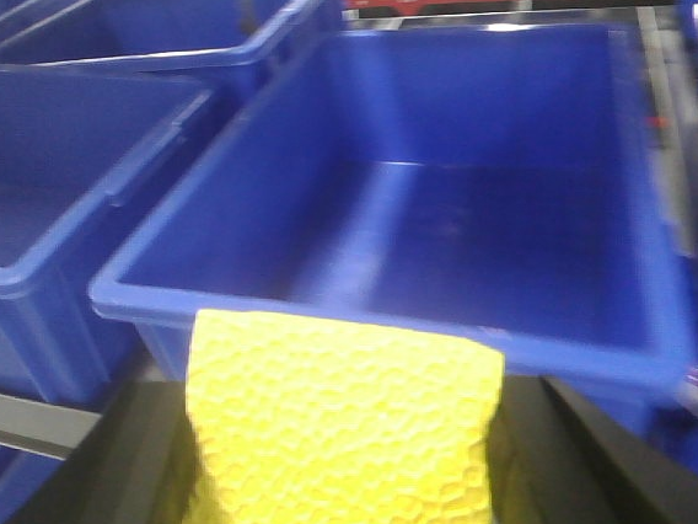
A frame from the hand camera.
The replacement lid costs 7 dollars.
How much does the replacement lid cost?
7 dollars
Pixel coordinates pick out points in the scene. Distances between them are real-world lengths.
Measure point (545, 201) to point (59, 215), straight line. Tell me briefly.
57.2 centimeters or so.
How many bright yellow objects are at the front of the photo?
There is one bright yellow object.
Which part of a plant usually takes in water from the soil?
The roots
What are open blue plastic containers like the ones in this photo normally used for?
They are normally used for storing and carrying things.
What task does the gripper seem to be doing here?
Picking or placing an item
